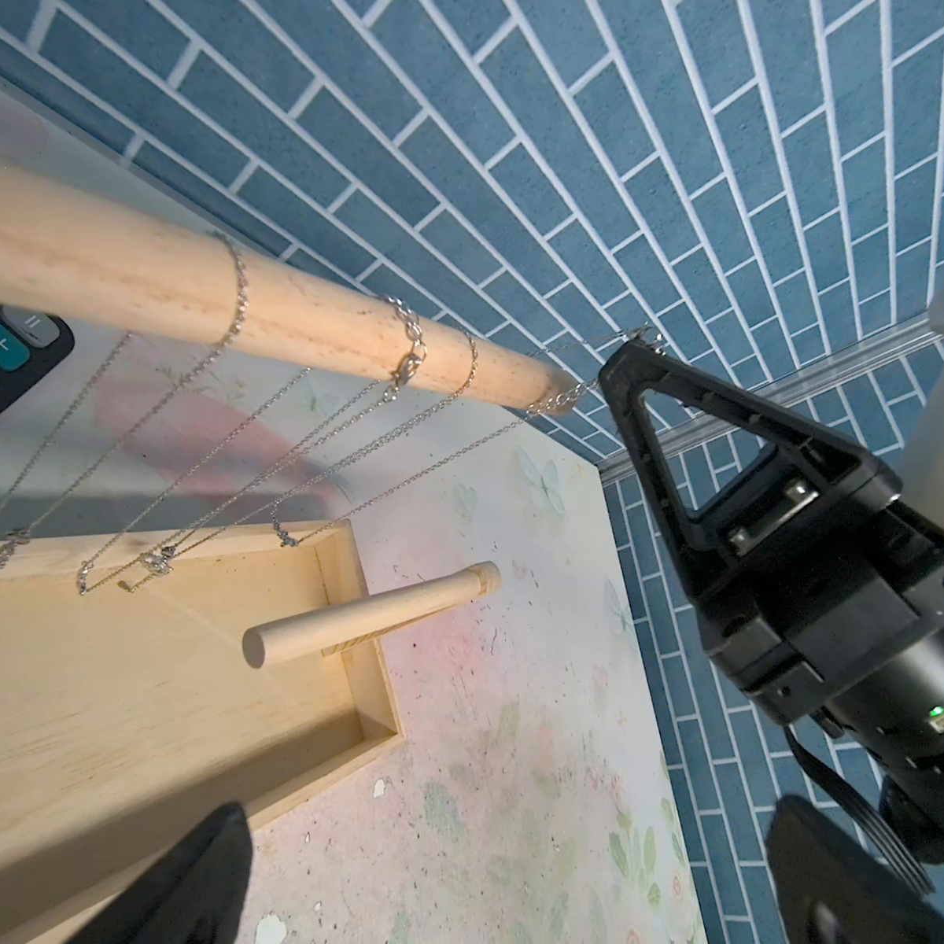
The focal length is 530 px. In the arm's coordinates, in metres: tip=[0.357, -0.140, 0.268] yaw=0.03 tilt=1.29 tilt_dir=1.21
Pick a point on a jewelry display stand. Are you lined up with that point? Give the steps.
Jewelry display stand: pixel (16, 696)
Going straight down, the gripper lands at: (18, 870)
Gap right in the image ≈ -0.028 m
Gap up in the image ≈ 0.060 m
Image right, in the arm's axes = (cos(yaw), sin(yaw)) = (cos(0.03), sin(0.03)) = (1.000, 0.030)
Image up, in the arm's axes = (-sin(yaw), cos(yaw)) = (-0.030, 1.000)
Move = gap right × image right + gap up × image up = -0.028 × (1.000, 0.030) + 0.060 × (-0.030, 1.000) = (-0.030, 0.059) m
Target = tip + move = (0.357, -0.140) + (-0.030, 0.059) = (0.327, -0.081) m
Length of the move = √((-0.030)² + 0.059²) = 0.066 m
Lined up (within 0.02 m)? 0.066 ≥ 0.02, so no
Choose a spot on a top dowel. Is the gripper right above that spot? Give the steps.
Top dowel: pixel (99, 270)
Going straight down, the gripper lands at: (18, 870)
Gap right in the image ≈ -0.087 m, ignoring height (the point only appears right of the landing spot because of the viewpoint)
Gap up in the image ≈ 0.057 m
Image right, in the arm's axes = (cos(yaw), sin(yaw)) = (cos(0.03), sin(0.03)) = (1.000, 0.030)
Image up, in the arm's axes = (-sin(yaw), cos(yaw)) = (-0.030, 1.000)
Move = gap right × image right + gap up × image up = -0.087 × (1.000, 0.030) + 0.057 × (-0.030, 1.000) = (-0.089, 0.054) m
Target = tip + move = (0.357, -0.140) + (-0.089, 0.054) = (0.268, -0.086) m
Length of the move = √((-0.089)² + 0.054²) = 0.104 m
Lined up (within 0.02 m)? 0.104 ≥ 0.02, so no
